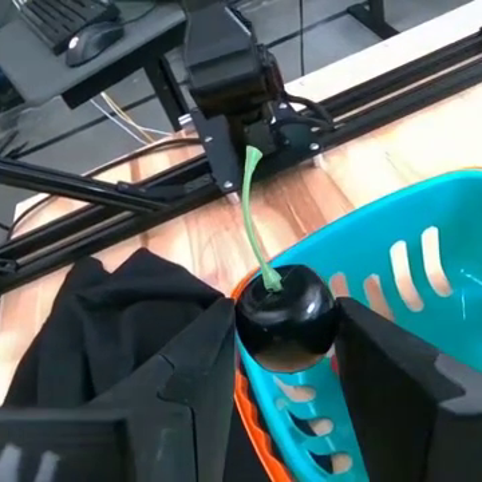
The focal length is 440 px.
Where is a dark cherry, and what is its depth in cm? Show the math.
Position in the image: (287, 320)
Edges: (274, 292), (311, 366)
Size in the image = sqrt((311 - 274)**2 + (366 - 292)**2) = 83 px
Actual size ~ 1.9 cm
Depth = focal length * actual size / size in the image = 440 * 1.9 / 83 = 10.1 cm
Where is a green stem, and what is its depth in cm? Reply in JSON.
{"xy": [272, 280], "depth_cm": 10.0}
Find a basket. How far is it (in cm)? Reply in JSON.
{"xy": [469, 233], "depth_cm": 32.5}
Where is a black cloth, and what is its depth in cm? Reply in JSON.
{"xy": [121, 312], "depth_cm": 39.3}
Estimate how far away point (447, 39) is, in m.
0.592
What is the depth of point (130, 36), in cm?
84.3
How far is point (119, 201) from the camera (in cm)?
48.5
